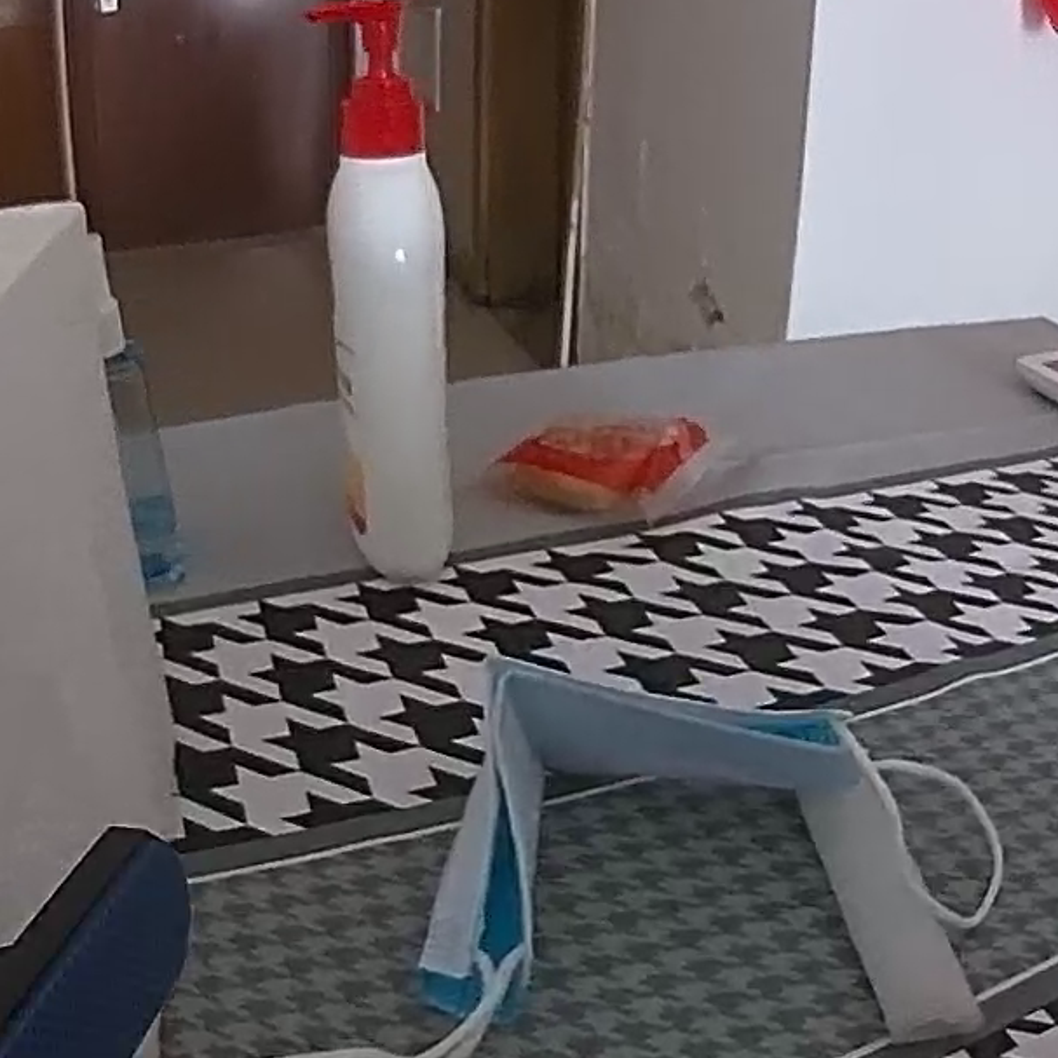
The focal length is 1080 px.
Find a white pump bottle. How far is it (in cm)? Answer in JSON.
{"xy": [387, 339], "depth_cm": 33.6}
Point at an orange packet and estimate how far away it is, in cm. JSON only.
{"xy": [605, 461], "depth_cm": 42.2}
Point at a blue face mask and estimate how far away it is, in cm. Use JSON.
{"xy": [664, 736], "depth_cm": 26.3}
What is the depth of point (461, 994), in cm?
21.7
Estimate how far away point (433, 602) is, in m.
0.371
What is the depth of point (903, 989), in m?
0.223
